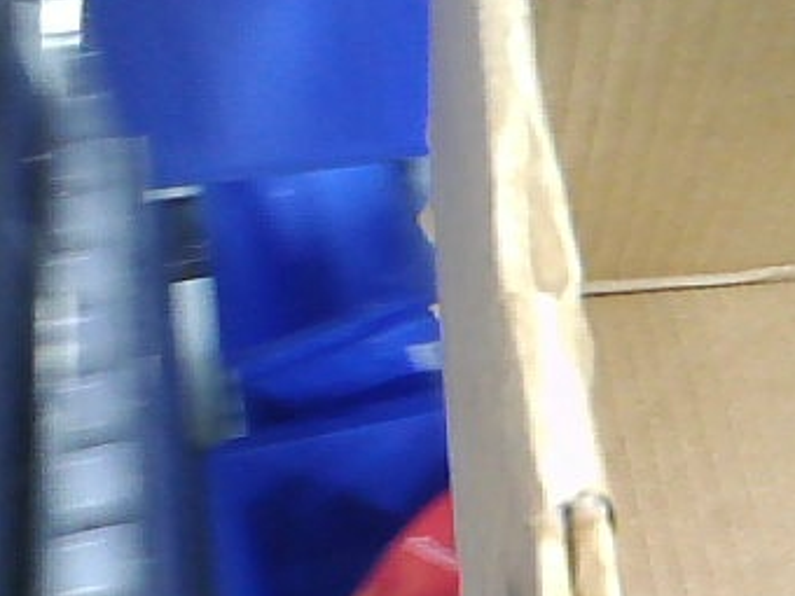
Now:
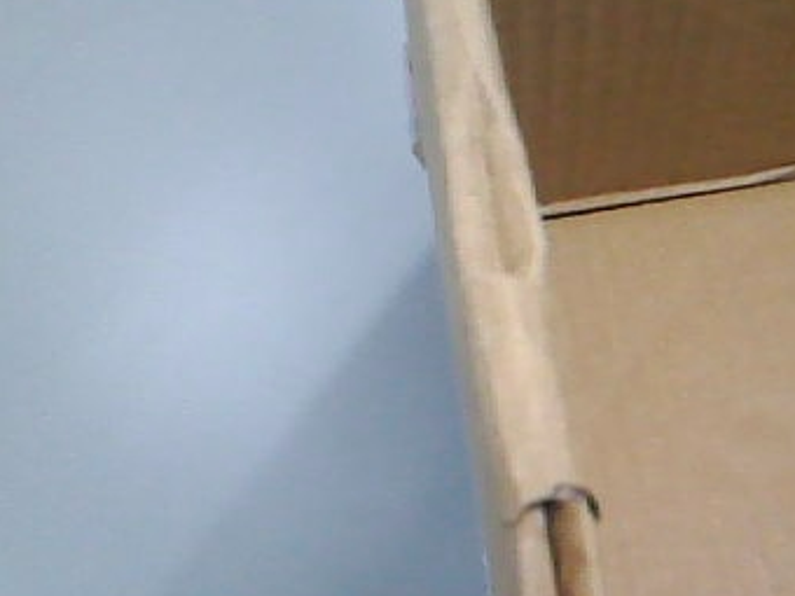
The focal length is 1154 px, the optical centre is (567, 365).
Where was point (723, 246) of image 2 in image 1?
[711, 348]
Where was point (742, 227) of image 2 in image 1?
[729, 331]
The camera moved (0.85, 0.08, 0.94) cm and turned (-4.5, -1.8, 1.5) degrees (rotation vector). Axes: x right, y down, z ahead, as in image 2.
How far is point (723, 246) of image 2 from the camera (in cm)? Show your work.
Match in image 1: (711, 348)
Lens distortion: small
With the camera's turn undone = (711, 348) rotated by (4.5, 1.8, -1.5) degrees = (747, 252)
Parallax in x = 747 − 723 = 24 px
Pixels from centre = 747 − 567 = 180 px
Depth = (focal length × move right − pixels from centre × move ahead) / parallax = (1154 × 0.85 − 180 × 0.94) / 24 = (980.9 − 169.2) / 24 = 811.7 / 24 = 33.8 cm
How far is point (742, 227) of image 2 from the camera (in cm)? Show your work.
Match in image 1: (729, 331)
Lens distortion: small
With the camera's turn undone = (729, 331) rotated by (4.5, 1.8, -1.5) degrees = (765, 235)
Parallax in x = 765 − 742 = 23 px
Pixels from centre = 765 − 567 = 198 px
Depth = (focal length × move right − pixels from centre × move ahead) / parallax = (1154 × 0.85 − 198 × 0.94) / 23 = (980.9 − 186.12) / 23 = 794.78 / 23 = 34.6 cm
